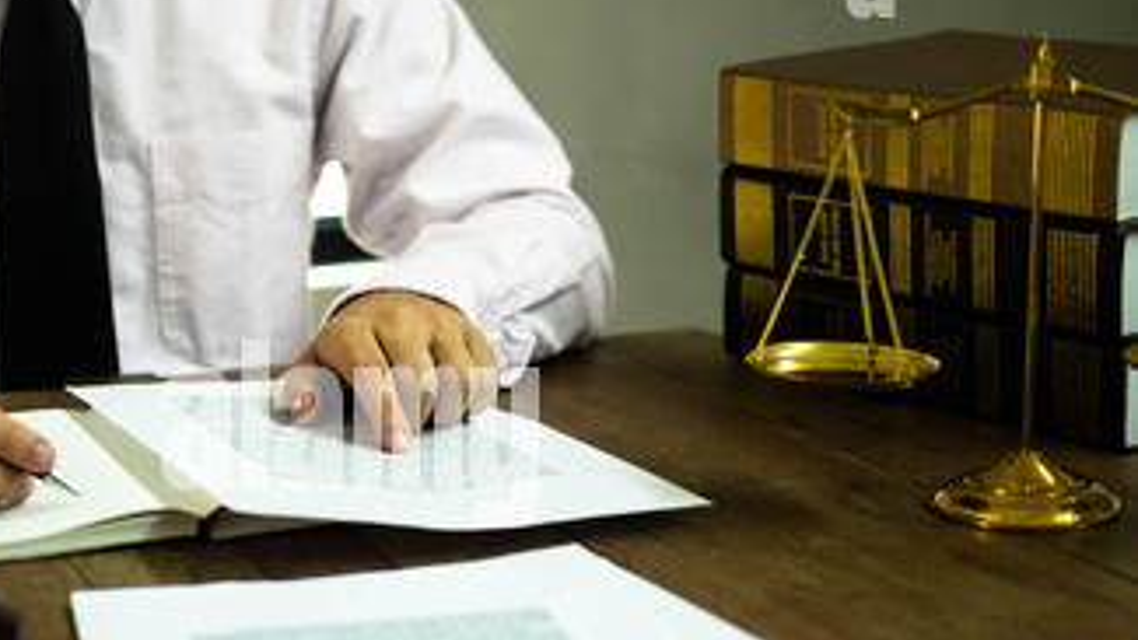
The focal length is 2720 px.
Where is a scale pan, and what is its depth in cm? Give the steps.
Pixel: (845, 365)
Edges: (747, 358), (940, 368)
Size in pixels = sqrt((940 - 747)^2 + (368 - 358)^2) = 193 px
Real size ≈ 7.8 cm
Distance from the camera = focal length * real size / size in pixels = 2720 * 7.8 / 193 = 109.9 cm
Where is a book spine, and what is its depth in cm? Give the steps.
Pixel: (926, 148)
Edges: (719, 117), (1118, 169)
Size in pixels = sqrt((1118 - 719)^2 + (169 - 117)^2) = 402 px
Real size ≈ 17.6 cm
Distance from the camera = focal length * real size / size in pixels = 2720 * 17.6 / 402 = 119.1 cm
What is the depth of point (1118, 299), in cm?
112.4
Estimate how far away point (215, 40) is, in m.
1.492
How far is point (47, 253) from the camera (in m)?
1.410
